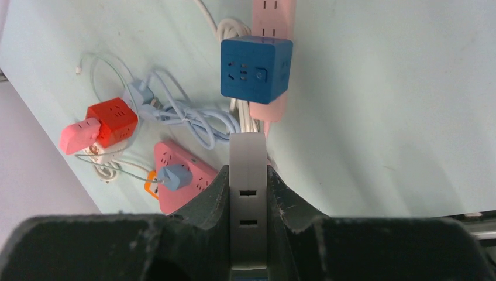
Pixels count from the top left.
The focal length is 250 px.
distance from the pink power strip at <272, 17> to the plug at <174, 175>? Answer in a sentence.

The distance is about 0.273 m.

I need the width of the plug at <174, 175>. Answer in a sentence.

My estimate is 0.045 m.

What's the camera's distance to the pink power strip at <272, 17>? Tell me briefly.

Estimated at 0.277 m.

